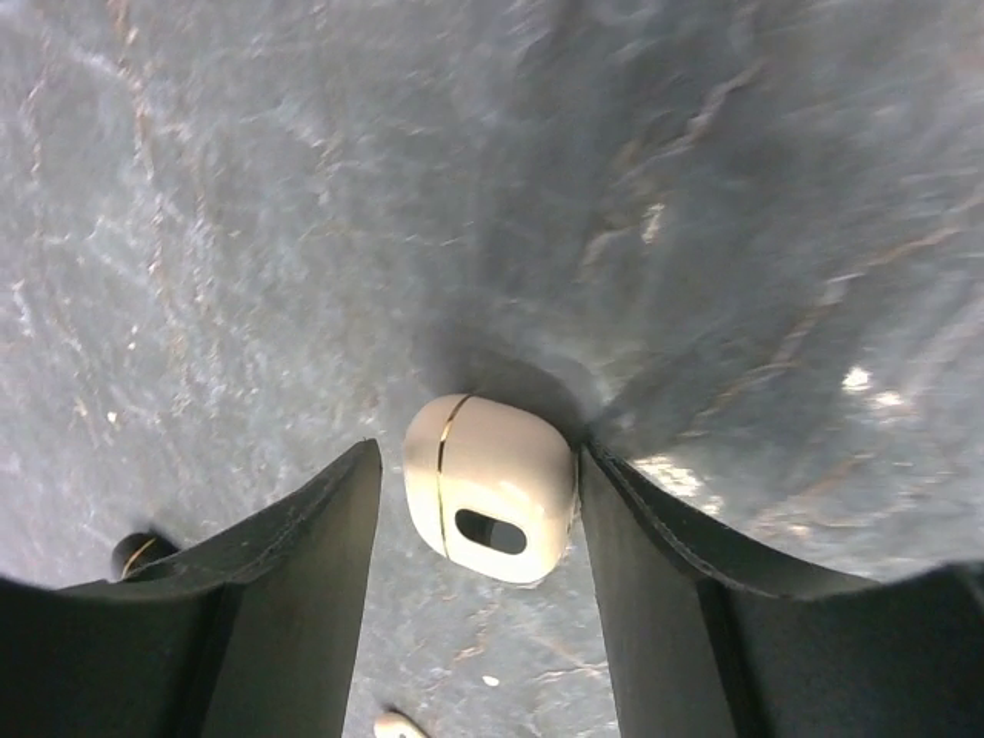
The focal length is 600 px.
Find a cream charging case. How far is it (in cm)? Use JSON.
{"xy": [489, 489], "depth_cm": 13.9}
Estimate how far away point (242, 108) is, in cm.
14.1
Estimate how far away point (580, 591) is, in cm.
18.4
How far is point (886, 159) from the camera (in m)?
0.091
